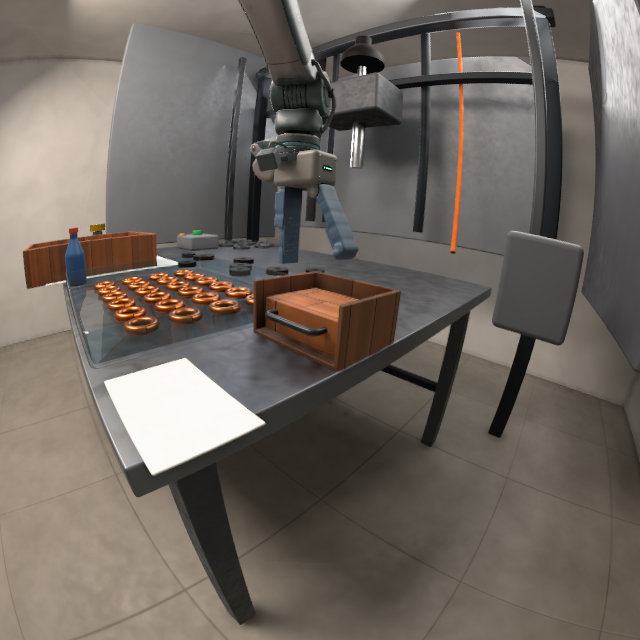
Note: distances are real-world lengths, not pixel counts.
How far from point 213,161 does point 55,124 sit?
1620 mm

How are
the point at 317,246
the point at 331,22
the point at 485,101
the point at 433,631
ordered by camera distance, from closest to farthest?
1. the point at 433,631
2. the point at 485,101
3. the point at 331,22
4. the point at 317,246

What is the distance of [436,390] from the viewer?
1.267 metres

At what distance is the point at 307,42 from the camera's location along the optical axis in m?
0.274

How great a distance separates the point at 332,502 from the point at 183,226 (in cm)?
202.9

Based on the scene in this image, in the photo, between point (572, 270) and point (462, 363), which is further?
point (462, 363)

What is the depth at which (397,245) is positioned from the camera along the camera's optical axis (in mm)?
2674

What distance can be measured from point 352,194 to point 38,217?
2.651m

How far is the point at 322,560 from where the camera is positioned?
77.6 cm

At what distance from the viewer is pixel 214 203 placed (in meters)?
2.203

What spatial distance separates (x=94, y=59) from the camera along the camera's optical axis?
1.555m

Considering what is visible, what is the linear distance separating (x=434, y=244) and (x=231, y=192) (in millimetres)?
1687

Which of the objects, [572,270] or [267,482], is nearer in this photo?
[572,270]

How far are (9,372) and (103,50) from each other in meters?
2.766

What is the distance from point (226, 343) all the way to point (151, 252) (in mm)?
813

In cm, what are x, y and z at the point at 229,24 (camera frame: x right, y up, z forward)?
(-70.3, 229.6, 154.3)

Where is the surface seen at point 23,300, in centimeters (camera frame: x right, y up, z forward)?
(-261.8, 17.2, 183.2)

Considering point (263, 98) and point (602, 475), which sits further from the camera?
point (263, 98)

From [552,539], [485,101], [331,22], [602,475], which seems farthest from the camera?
[331,22]

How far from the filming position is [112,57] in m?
1.632

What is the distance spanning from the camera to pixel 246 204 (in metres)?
2.425

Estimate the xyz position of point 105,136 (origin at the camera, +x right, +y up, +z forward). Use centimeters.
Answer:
(-195.8, 167.5, 199.1)

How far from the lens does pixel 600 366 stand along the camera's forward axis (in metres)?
1.636
